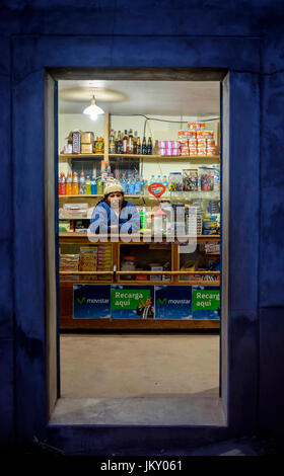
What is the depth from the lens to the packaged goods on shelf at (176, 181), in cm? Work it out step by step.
Edges: (175, 172), (175, 191)
Actual size across the line of sight ≈ 32.4 cm
Size in the image = 191 - 172 = 19 px
Focal length ≈ 390 px
Distance = focal length * actual size / size in the image = 390 * 32.4 / 19 = 665.1 cm
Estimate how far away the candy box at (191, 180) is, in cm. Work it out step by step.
Edges: (190, 168), (190, 191)
Actual size across the line of sight ≈ 37.2 cm
Size in the image = 191 - 168 = 23 px
Distance = focal length * actual size / size in the image = 390 * 37.2 / 23 = 630.8 cm
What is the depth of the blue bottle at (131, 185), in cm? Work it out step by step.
Edges: (131, 173), (130, 195)
Actual size across the line of sight ≈ 39.0 cm
Size in the image = sqrt((131 - 130)^2 + (195 - 173)^2) = 22 px
Distance = focal length * actual size / size in the image = 390 * 39.0 / 22 = 691.4 cm
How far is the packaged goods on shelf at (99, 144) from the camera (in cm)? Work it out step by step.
Edges: (99, 137), (98, 154)
Actual size across the line of sight ≈ 31.1 cm
Size in the image = sqrt((99 - 98)^2 + (154 - 137)^2) = 17 px
Distance = focal length * actual size / size in the image = 390 * 31.1 / 17 = 713.5 cm
